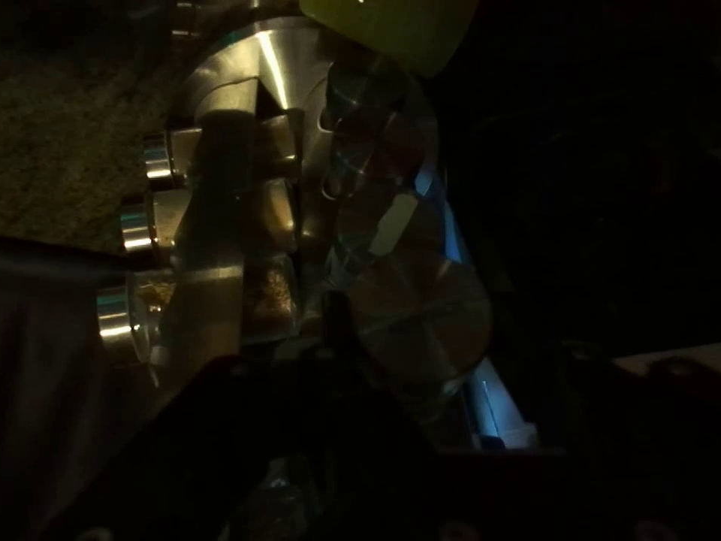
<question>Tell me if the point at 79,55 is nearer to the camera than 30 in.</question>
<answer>yes</answer>
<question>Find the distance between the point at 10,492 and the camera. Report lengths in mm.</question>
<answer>Depth: 444 mm.</answer>
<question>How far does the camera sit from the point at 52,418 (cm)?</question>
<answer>46.5 cm, roughly.</answer>
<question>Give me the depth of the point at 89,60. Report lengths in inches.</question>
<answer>Maybe 13.6 in.</answer>
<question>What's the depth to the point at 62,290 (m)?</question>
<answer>0.472 m, roughly.</answer>
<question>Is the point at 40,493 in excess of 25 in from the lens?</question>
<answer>no</answer>
